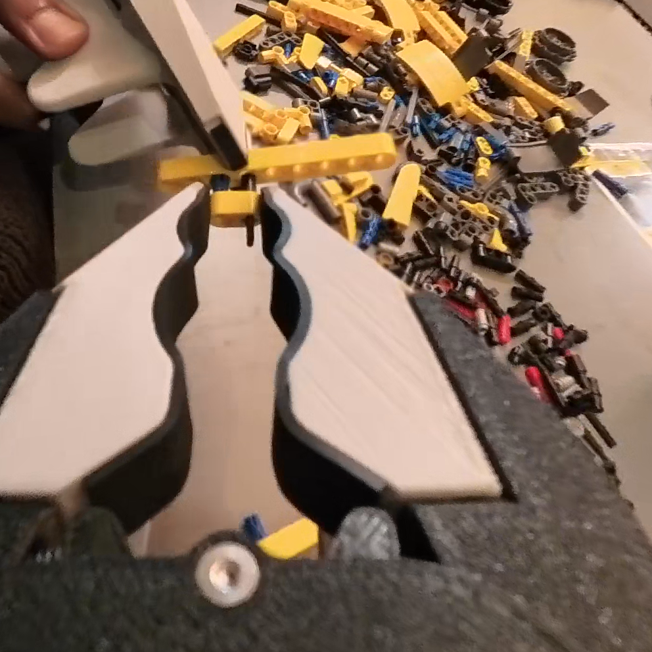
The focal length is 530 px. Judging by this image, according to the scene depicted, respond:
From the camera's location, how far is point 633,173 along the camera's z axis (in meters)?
0.40

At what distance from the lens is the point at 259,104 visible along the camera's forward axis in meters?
0.28

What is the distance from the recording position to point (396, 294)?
3.89 inches

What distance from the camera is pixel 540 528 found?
7.0 cm

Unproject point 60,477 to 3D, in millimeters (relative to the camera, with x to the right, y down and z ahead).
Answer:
(-33, 18, 64)

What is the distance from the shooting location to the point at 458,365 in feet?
0.29

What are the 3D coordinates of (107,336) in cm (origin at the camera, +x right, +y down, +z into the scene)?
(-3.6, 0.1, 8.2)

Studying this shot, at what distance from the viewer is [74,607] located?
0.05m

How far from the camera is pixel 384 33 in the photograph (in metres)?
0.34

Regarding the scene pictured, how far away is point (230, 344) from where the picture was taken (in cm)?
21.6

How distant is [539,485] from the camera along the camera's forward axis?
7.4cm

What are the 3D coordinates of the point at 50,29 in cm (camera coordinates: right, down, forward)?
(-8.8, -9.5, 14.4)
